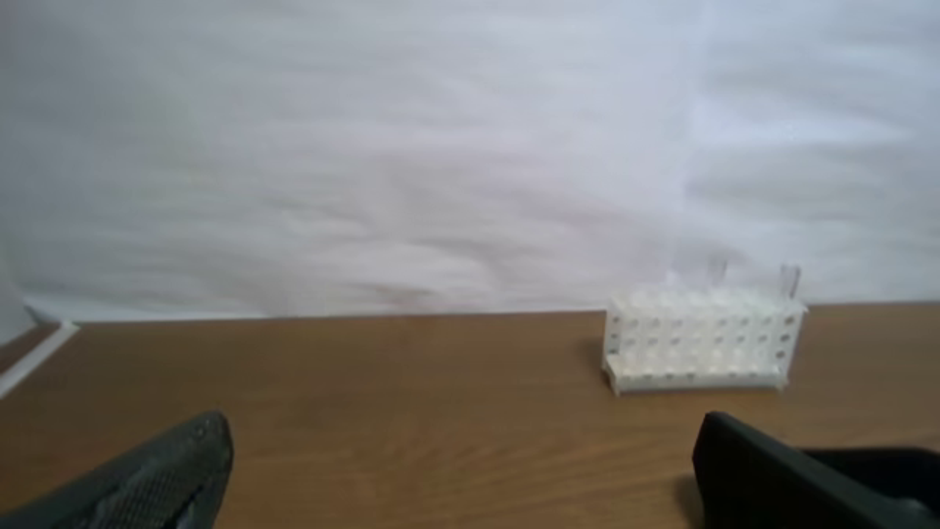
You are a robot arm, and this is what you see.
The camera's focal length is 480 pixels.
From the tips of the fingers, how far forward along the approach axis is the white perforated rack seen at (710, 337)? No need to be exact. It's 33 cm.
The white perforated rack seen at (710, 337), left of the hand or right of it? Pretty sure it's right.
